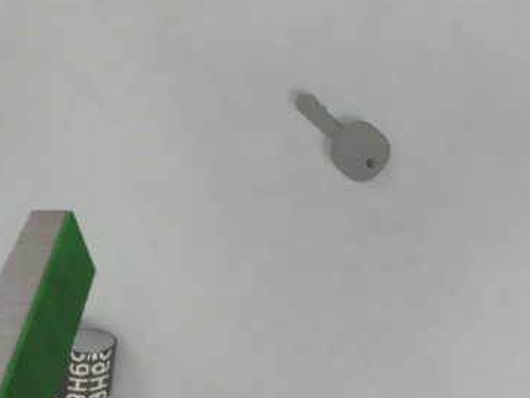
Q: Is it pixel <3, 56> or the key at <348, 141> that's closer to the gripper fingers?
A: key at <348, 141>
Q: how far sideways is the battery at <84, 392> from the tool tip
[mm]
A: 116 to the left
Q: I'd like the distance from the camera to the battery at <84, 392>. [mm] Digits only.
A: 319
